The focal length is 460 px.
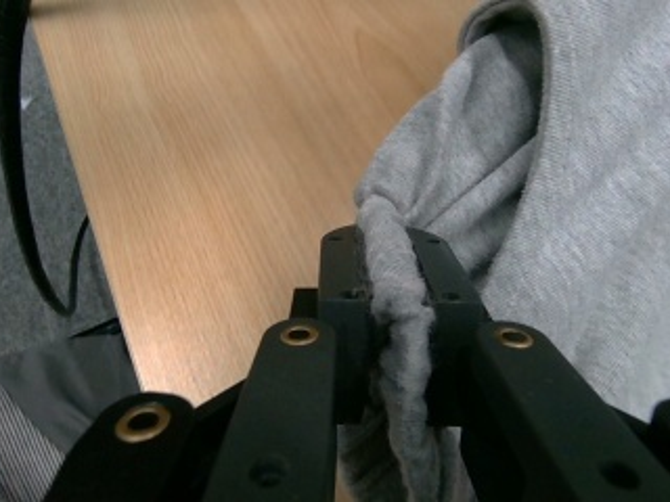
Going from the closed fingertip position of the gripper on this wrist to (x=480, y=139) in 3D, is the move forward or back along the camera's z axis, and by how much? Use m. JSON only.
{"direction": "forward", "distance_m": 0.040}

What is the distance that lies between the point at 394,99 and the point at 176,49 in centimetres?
10.1

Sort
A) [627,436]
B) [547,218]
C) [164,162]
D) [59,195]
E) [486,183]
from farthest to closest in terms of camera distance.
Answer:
[59,195] → [164,162] → [486,183] → [547,218] → [627,436]

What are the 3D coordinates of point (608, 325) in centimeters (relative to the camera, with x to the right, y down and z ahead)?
(8.2, 2.2, 13.5)

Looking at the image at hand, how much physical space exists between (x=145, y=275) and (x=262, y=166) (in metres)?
0.060

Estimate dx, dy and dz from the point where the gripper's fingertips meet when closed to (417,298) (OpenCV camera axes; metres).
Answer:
(0.005, 0.002, -0.027)

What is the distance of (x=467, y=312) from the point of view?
8.0cm

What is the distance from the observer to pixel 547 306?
120mm

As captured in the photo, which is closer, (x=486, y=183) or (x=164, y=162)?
(x=486, y=183)

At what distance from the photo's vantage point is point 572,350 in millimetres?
131

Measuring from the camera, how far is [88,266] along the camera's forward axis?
793 millimetres

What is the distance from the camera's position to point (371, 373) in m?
0.089

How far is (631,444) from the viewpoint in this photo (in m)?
0.052

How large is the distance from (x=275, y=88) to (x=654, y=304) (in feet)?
0.541

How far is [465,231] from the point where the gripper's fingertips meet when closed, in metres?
0.049

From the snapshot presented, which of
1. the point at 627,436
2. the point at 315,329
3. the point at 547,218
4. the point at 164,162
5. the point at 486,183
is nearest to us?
the point at 627,436

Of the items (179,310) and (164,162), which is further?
(164,162)

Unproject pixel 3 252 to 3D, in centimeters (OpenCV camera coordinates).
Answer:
(-57.6, 0.2, 79.4)

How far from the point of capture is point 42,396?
0.192m

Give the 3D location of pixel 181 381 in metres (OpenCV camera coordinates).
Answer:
(-0.047, 0.040, 0.139)

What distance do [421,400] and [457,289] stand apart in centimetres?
2.1

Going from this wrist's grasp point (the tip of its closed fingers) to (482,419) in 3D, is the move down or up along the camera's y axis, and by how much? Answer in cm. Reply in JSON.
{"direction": "down", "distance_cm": 1.9}

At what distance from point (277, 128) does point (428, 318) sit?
0.130m

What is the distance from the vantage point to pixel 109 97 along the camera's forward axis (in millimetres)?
190

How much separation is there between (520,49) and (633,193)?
0.062m

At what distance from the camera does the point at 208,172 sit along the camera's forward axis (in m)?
0.176

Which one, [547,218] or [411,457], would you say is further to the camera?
[547,218]
